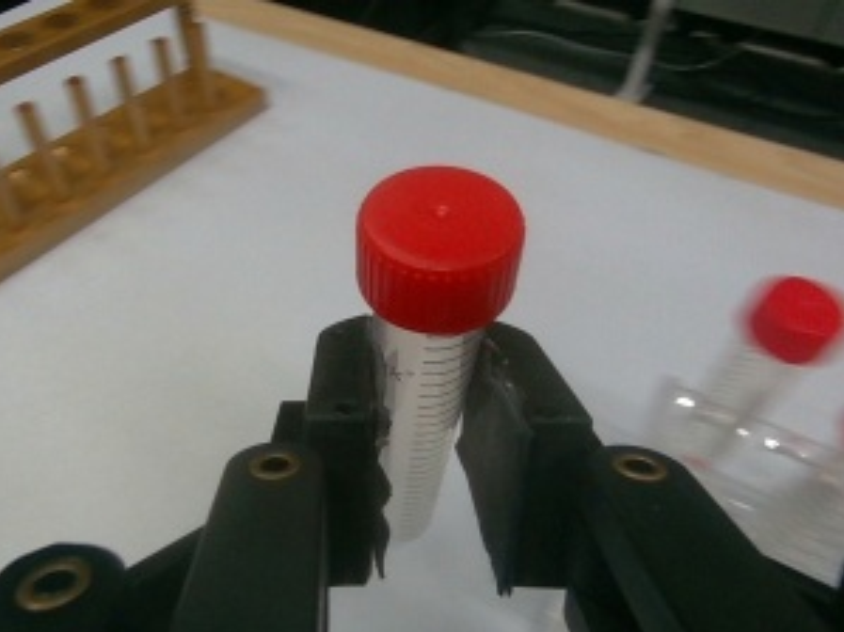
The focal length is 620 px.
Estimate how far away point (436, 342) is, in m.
0.07
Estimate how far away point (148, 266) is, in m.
0.34
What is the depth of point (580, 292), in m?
0.33
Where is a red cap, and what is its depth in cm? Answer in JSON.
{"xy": [438, 218], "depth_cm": 6.7}
